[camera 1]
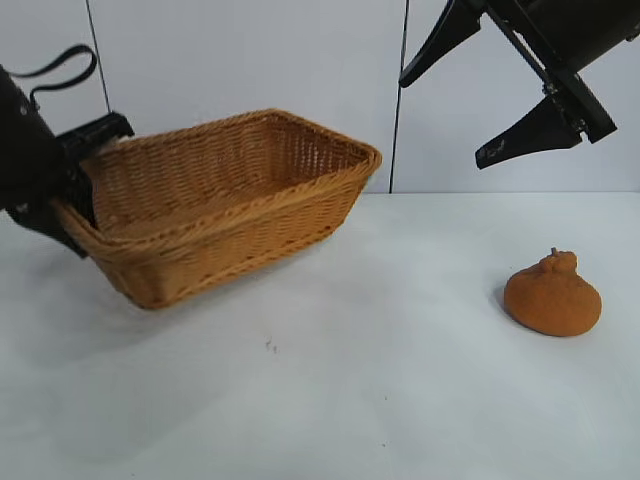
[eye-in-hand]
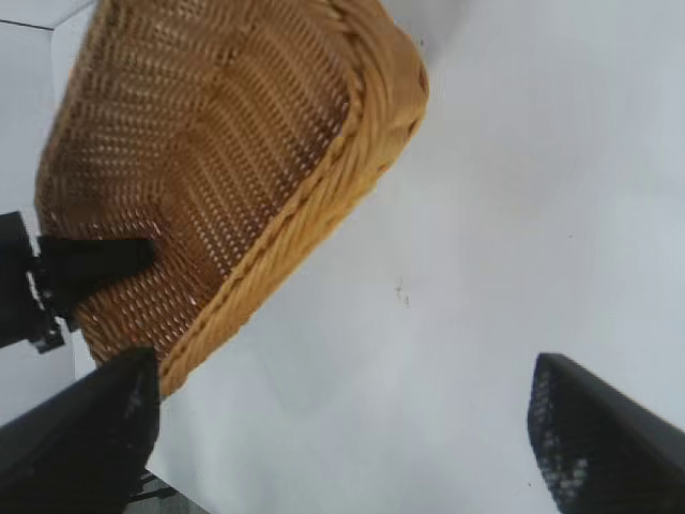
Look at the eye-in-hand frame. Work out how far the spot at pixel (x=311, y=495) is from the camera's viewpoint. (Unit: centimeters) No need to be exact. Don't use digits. Forty-three centimetres
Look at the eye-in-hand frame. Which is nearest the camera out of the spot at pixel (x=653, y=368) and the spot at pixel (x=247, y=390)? The spot at pixel (x=653, y=368)
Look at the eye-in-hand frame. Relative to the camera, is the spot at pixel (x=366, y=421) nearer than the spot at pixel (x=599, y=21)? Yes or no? No
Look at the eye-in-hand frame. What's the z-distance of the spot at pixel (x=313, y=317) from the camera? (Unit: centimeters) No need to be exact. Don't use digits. Forty-one centimetres
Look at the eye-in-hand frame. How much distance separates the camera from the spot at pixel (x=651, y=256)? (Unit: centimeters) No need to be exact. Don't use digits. Twenty-six centimetres
